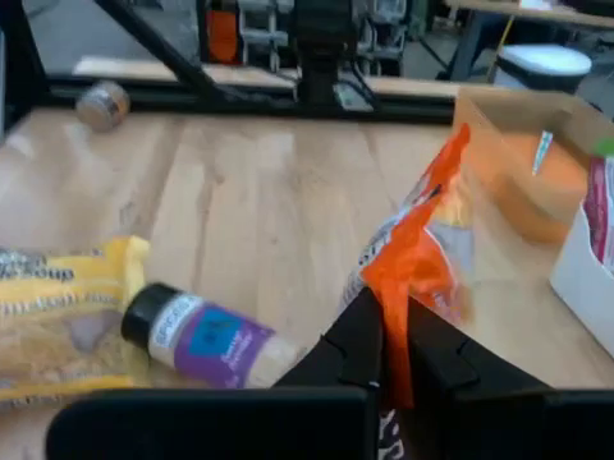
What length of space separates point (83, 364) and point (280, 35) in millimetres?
1960

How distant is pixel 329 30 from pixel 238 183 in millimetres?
223

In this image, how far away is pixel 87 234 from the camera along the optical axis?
37.2 centimetres

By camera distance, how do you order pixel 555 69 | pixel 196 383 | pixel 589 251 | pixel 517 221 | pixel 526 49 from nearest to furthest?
pixel 196 383 → pixel 589 251 → pixel 517 221 → pixel 555 69 → pixel 526 49

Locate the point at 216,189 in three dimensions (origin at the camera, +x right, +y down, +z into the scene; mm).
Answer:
(-93, -42, 437)

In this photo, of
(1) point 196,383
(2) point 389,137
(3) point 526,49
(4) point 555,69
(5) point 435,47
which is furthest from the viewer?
(5) point 435,47

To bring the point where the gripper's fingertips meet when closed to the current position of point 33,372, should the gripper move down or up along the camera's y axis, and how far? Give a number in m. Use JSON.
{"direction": "down", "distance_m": 0.061}

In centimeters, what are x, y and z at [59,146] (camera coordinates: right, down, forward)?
(-27.4, -9.3, 47.7)

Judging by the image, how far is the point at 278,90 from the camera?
1.946ft

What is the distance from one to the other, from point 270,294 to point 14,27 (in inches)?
17.09

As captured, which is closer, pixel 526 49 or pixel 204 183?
pixel 204 183

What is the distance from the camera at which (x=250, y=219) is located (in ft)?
1.325

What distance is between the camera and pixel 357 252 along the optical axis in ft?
1.237

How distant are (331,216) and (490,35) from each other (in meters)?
2.340

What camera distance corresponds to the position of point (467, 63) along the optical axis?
238.5cm

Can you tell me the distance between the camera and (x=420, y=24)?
3448 millimetres

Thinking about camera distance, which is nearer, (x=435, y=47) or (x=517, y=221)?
(x=517, y=221)

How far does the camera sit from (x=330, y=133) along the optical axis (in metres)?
0.551

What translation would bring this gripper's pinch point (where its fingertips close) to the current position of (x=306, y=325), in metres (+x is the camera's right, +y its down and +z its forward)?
(-0.019, 0.053, 0.203)

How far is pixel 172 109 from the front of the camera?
0.551 metres

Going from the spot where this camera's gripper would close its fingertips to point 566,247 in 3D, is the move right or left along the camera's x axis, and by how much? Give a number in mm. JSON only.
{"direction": "right", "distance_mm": 204}

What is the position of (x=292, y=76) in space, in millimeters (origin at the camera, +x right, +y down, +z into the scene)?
(-21, -237, 635)

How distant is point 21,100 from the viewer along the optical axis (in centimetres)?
52.5

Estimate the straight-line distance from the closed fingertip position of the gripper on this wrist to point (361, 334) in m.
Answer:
0.034

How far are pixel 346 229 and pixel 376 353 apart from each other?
0.336 m

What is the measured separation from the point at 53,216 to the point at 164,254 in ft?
0.383

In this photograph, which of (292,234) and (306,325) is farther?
(292,234)
